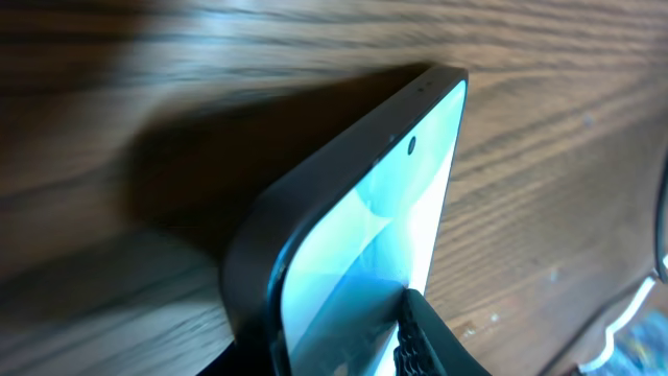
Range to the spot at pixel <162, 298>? 7.7cm.
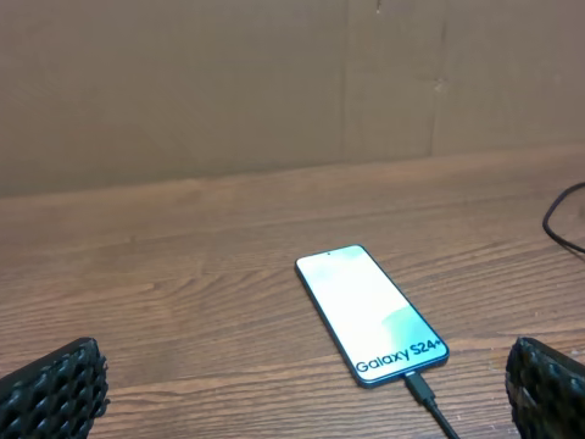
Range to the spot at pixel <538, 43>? 58.1cm.
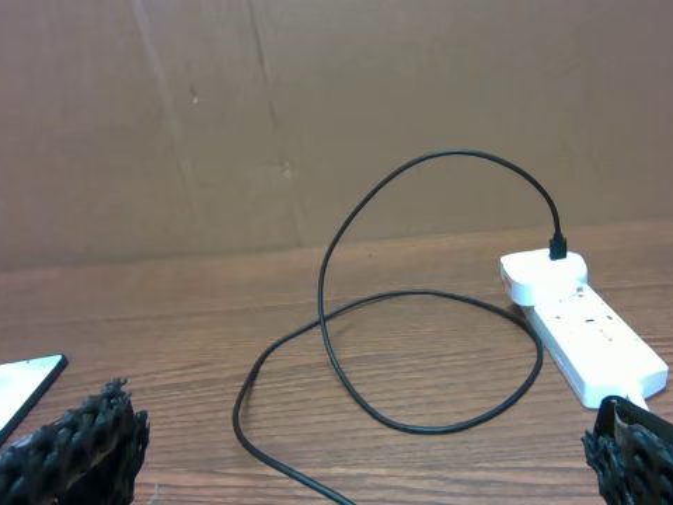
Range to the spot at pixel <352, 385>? 38.0cm.
